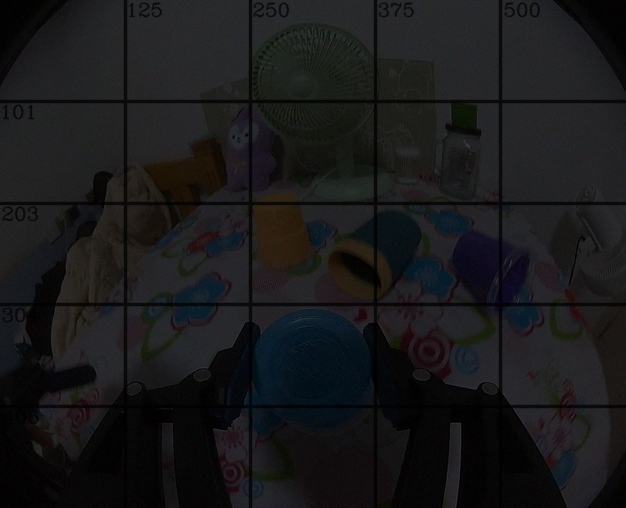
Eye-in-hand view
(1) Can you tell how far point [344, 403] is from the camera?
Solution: 0.091 m
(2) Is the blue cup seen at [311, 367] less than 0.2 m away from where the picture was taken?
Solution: Yes
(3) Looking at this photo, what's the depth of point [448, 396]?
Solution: 0.061 m
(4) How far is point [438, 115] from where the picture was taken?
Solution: 0.408 m
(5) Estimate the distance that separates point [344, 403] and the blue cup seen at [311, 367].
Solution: 0.022 m
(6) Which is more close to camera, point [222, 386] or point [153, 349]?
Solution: Point [222, 386]
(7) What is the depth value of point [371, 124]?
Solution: 0.472 m
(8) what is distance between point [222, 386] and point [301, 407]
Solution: 0.038 m
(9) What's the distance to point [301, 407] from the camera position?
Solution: 0.090 m
